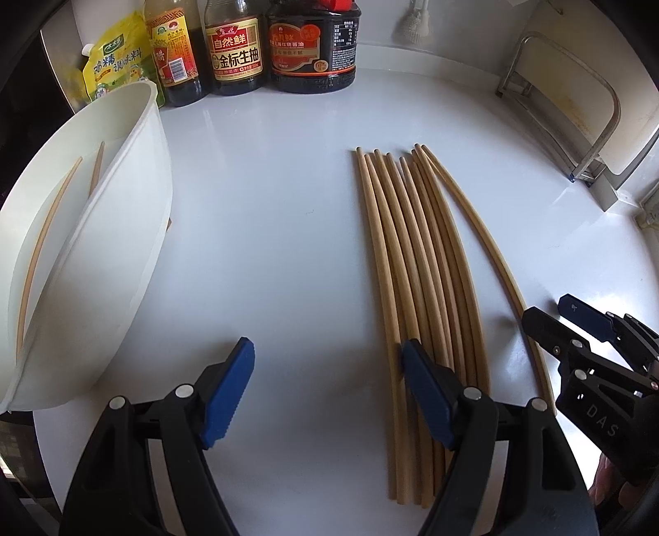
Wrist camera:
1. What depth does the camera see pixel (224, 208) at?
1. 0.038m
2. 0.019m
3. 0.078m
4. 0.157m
4. 0.157m
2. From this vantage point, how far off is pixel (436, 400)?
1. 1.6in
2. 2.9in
2. 2.9in
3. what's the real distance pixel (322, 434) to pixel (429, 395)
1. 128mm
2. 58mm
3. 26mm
2. 58mm
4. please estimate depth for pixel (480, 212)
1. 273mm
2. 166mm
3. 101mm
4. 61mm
2. 166mm
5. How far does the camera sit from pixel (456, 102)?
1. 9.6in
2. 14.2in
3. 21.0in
1. 9.6in
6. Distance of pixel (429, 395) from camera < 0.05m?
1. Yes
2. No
2. No
